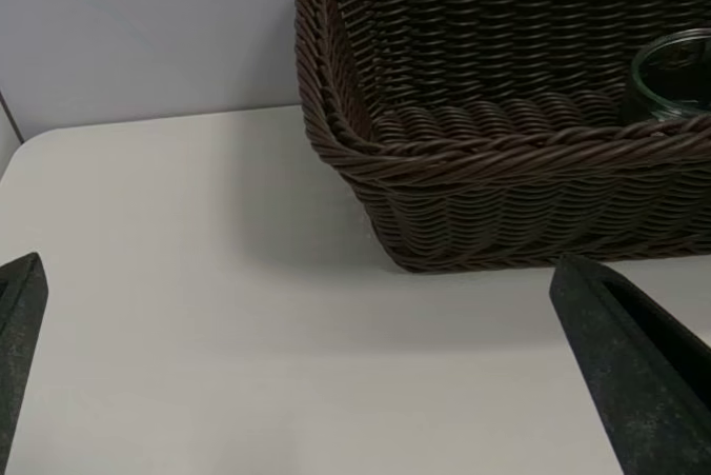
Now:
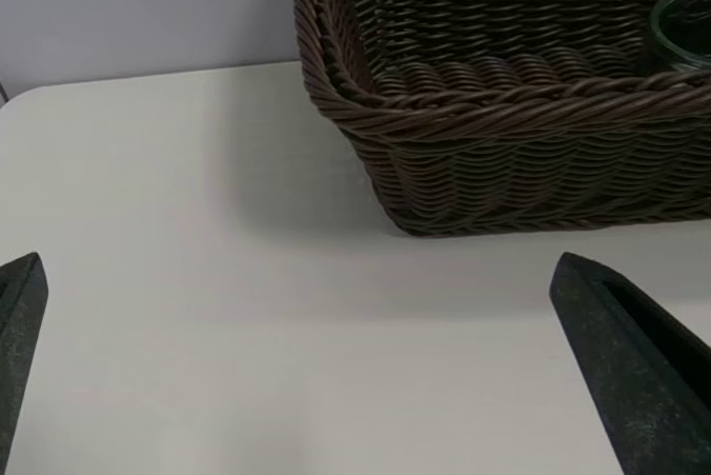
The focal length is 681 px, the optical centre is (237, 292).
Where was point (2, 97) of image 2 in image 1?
[17, 138]
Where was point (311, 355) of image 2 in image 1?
[314, 386]
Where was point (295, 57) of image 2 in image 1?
[298, 103]
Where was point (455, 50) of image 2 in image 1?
[450, 95]
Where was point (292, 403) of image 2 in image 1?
[296, 433]
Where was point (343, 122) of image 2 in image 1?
[342, 168]
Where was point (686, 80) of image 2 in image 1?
[660, 129]
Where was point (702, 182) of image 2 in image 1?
[683, 222]
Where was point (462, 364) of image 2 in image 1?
[458, 395]
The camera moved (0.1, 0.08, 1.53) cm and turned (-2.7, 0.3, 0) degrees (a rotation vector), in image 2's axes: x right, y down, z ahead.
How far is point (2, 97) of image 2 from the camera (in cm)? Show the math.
Match in image 1: (17, 138)
Lens distortion: small
Corrected for the turn = (17, 138) rotated by (2.7, -0.3, 0) degrees = (10, 104)
Shift in x = 10 - 2 = 8 px, too small to triangulate
Estimated depth ~ 47.8 cm
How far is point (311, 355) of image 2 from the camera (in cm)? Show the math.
Match in image 1: (314, 386)
Lens distortion: small
Corrected for the turn = (314, 386) rotated by (2.7, -0.3, 0) degrees = (310, 353)
Shift in y = 353 - 355 = -2 px, too small to triangulate
Estimated depth ~ 29.7 cm
